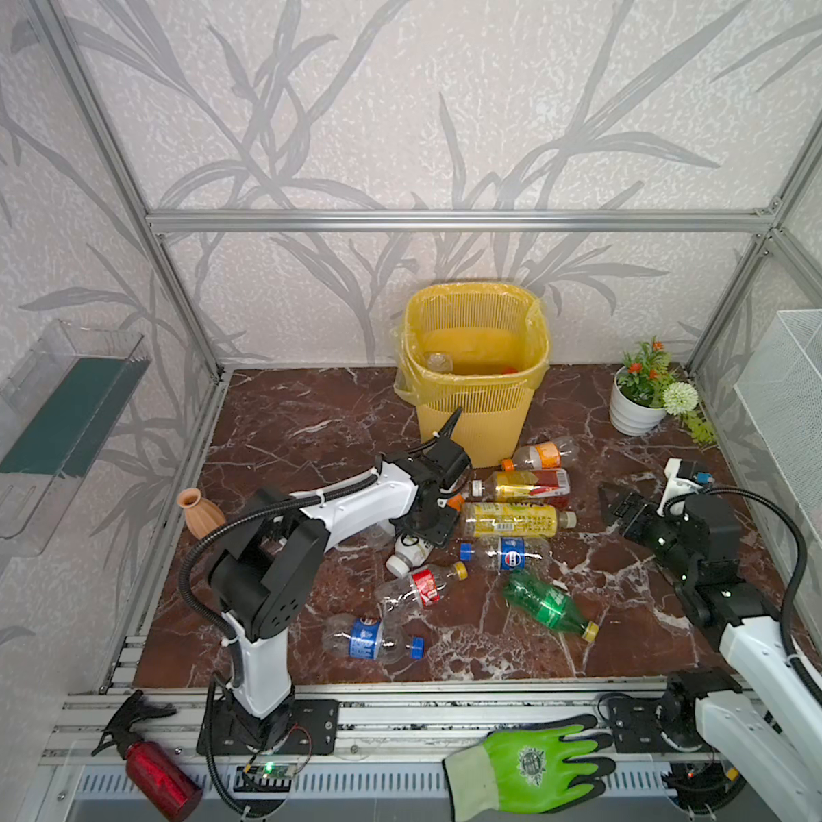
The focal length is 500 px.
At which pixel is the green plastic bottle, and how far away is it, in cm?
(551, 605), 81.2 cm
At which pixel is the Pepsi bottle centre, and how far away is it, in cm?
(500, 553), 87.1 cm
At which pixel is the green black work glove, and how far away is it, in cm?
(541, 768), 70.4 cm
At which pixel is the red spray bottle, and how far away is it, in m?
(157, 775), 0.681 m
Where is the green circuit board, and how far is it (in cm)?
(275, 774), 71.6 cm
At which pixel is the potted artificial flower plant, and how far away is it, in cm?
(649, 386), 100.0 cm
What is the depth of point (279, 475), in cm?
104.2
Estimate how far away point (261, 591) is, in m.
0.489
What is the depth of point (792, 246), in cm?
92.9
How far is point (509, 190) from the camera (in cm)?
93.9
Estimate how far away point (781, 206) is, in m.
0.930
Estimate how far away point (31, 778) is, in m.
0.716
